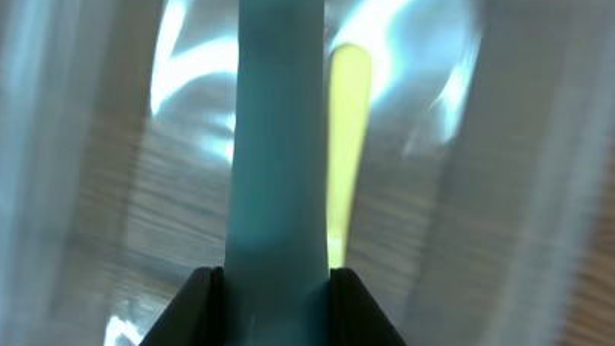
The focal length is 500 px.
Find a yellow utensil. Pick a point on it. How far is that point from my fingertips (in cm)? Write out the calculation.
Where the fingertips would meet: pixel (268, 297), depth ≈ 9.5 cm
Yellow utensil: pixel (350, 80), depth ≈ 25.0 cm
Ahead = object depth − fingertip depth = 25.0 − 9.5 = 15.5 cm
Right of the fingertips ≈ 4.1 cm
Down from the fingertips ≈ -5.3 cm
Straight-line distance = √(ahead² + right² + down²) = √(15.5² + 4.1² + (-5.3)²) = 16.9 cm
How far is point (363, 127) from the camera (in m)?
0.25
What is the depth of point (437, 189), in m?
0.26
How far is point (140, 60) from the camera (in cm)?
26.5
